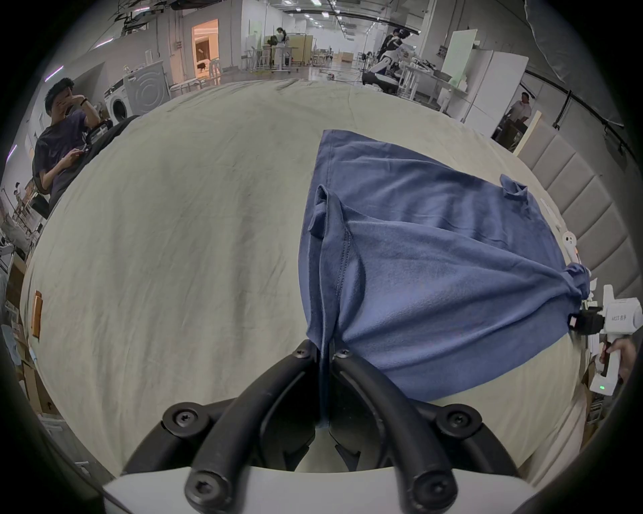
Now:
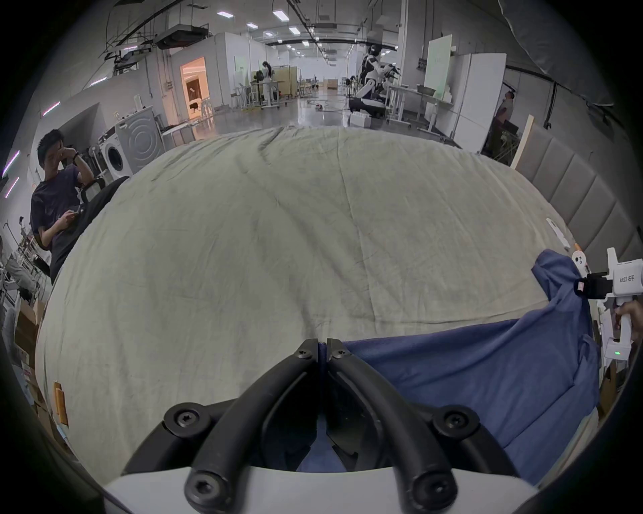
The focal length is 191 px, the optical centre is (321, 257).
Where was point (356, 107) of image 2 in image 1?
[369, 81]
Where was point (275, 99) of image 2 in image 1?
[286, 65]
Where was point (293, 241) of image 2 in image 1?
[307, 137]
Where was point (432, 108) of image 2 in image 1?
[446, 94]
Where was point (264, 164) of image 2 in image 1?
[281, 98]
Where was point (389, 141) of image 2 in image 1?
[397, 102]
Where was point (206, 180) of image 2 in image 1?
[225, 106]
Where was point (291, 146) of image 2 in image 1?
[306, 91]
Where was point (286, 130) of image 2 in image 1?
[301, 81]
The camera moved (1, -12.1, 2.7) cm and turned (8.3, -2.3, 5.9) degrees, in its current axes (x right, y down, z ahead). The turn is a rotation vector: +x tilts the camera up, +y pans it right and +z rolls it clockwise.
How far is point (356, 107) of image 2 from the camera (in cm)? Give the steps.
Same point in image 1: (369, 81)
Lens distortion: too large to triangulate
Estimated depth ≈ 280.5 cm
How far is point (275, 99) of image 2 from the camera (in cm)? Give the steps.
Same point in image 1: (286, 65)
Lens distortion: too large to triangulate
Estimated depth ≈ 424.0 cm
